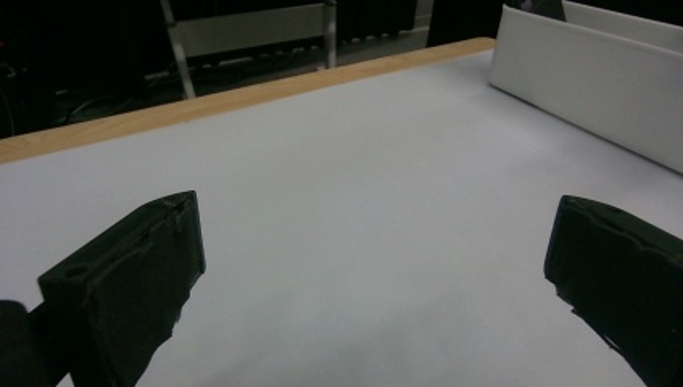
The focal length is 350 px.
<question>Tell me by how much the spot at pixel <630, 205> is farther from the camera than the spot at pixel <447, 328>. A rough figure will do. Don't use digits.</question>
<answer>Three inches</answer>
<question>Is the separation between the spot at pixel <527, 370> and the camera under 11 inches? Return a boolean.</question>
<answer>True</answer>
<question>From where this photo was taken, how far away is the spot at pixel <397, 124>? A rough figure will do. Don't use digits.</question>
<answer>Fifteen inches</answer>
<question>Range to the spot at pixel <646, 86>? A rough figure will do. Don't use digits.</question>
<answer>Twelve inches</answer>
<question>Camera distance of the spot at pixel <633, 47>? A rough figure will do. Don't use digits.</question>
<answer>Twelve inches</answer>
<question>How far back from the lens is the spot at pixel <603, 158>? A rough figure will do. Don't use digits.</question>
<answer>Thirteen inches</answer>
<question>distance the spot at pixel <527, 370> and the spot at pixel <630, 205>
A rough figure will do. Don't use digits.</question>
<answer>Eight inches</answer>
